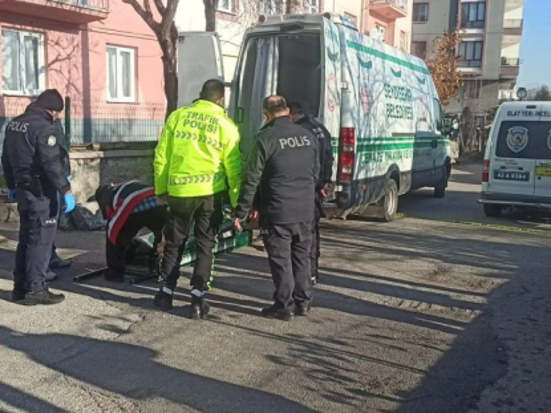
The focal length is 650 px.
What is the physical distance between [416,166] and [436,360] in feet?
25.3

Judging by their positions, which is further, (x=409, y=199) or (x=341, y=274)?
(x=409, y=199)

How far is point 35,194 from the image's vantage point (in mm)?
5709

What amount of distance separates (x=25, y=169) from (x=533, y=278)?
551 cm

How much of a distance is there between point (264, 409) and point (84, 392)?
114 centimetres

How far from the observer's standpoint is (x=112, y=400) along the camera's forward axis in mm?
3979

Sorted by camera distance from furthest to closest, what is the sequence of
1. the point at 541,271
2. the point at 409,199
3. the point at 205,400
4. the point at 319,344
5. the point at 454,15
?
the point at 454,15
the point at 409,199
the point at 541,271
the point at 319,344
the point at 205,400

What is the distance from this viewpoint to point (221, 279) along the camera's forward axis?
691cm

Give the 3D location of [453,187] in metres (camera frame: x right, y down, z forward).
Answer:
(4.90, -0.51, 17.63)

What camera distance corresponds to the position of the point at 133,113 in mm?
18604

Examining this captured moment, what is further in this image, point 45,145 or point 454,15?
point 454,15

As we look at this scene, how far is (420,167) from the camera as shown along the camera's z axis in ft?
40.4

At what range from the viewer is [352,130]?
28.2 ft

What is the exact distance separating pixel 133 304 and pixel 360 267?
9.32 feet

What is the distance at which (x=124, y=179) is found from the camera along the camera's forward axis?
11927mm

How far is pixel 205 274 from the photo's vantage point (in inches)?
219

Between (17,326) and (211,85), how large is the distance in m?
2.53

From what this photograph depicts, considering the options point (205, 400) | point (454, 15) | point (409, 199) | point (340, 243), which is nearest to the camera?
point (205, 400)

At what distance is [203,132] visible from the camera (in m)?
5.42

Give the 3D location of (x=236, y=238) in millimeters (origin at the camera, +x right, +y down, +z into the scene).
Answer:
(-476, 395, 8041)

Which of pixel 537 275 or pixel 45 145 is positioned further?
pixel 537 275

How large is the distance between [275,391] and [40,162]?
300cm

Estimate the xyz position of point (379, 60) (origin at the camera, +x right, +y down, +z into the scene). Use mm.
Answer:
(1597, -2251, 9862)
